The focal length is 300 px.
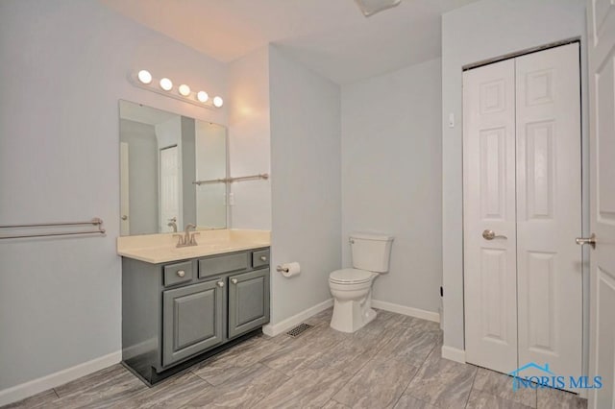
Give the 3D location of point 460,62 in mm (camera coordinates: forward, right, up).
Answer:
(2035, 1050, 971)

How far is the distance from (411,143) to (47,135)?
285cm

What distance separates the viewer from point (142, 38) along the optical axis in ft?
7.47

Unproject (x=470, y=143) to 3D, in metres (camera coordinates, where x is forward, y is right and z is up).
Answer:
(2.01, 1.10, 0.41)

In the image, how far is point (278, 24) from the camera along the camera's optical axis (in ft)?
7.41

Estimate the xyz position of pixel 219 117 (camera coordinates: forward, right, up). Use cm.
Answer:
(282, -83, 83)

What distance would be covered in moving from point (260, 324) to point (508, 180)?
6.90 ft

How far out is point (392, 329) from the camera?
262cm

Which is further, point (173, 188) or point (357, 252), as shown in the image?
point (357, 252)

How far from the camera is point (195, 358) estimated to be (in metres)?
2.07

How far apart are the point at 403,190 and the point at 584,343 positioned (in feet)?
5.62

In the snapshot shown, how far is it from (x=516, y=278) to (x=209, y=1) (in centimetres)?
269

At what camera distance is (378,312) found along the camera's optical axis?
10.0 ft

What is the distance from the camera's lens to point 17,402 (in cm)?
167

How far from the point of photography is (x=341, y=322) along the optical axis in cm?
263

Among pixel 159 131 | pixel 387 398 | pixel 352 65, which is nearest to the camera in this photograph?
pixel 387 398

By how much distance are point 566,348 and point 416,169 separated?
5.65 feet

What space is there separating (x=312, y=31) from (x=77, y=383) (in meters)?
2.94

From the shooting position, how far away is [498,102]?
1923 mm

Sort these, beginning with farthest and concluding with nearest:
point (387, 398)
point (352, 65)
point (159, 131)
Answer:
point (352, 65), point (159, 131), point (387, 398)

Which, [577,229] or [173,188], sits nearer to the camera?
[577,229]

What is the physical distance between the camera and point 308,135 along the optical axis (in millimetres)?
2961
